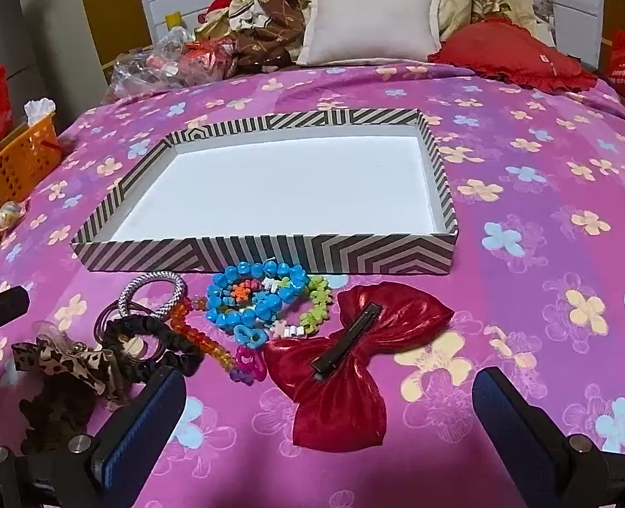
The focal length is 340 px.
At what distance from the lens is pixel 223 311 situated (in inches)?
8.40

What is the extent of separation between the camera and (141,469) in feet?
0.22

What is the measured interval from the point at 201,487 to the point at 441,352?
0.501ft

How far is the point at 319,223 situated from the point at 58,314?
257 mm

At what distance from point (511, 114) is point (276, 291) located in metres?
0.45

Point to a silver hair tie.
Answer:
[151, 292]

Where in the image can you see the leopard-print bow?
(64, 362)

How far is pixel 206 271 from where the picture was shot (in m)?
0.25

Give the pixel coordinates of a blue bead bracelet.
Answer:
(255, 298)

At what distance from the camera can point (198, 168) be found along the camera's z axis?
15.28 inches

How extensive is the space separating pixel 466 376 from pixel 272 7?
108.6cm

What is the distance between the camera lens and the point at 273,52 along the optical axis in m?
0.86

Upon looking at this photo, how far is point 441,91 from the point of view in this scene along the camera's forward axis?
1.678 feet

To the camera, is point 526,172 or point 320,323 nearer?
point 320,323

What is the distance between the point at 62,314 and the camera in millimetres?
247

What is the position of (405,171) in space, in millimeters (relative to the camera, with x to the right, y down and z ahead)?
(90, -81, 318)

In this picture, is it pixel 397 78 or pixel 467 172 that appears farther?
pixel 397 78

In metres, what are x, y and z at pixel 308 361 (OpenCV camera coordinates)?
(-0.003, 0.057, 0.175)

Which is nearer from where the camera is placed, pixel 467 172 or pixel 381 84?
pixel 467 172

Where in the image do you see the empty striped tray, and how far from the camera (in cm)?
[265, 254], 22.8 cm

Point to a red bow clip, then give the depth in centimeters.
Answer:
(353,362), 17.0 centimeters

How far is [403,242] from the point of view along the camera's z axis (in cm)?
20.3
